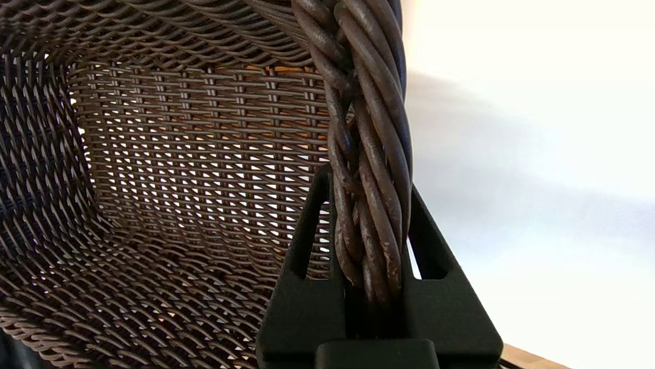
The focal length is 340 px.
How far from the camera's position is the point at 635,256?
0.304m

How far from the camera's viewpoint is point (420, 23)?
0.350m

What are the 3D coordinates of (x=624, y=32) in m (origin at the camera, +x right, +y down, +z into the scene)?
(0.237, -0.122, 0.273)

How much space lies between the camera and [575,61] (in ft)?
0.962

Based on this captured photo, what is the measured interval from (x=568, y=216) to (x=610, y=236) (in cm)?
3.7

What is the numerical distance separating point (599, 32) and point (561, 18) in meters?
0.031

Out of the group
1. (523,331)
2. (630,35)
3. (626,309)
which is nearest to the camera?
(630,35)

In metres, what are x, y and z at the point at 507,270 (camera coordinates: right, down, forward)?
(0.191, 0.091, 0.361)

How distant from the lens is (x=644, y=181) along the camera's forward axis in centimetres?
28.9

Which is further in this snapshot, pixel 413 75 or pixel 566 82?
pixel 413 75

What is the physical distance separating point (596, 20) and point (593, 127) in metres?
0.088

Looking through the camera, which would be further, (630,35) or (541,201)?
(541,201)

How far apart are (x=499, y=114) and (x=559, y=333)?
0.763 feet

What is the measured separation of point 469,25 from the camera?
1.075 feet

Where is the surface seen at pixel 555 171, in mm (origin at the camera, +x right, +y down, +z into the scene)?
(214, -12, 320)

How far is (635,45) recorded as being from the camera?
0.272 metres

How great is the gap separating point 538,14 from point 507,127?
0.100 metres

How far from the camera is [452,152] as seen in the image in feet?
1.191

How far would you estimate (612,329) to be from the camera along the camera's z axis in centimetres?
32.5

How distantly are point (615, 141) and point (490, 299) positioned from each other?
0.197 m

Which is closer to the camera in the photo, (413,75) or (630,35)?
(630,35)

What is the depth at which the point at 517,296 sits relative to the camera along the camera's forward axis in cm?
36.2

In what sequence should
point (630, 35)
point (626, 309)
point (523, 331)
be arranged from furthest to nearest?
point (523, 331) → point (626, 309) → point (630, 35)
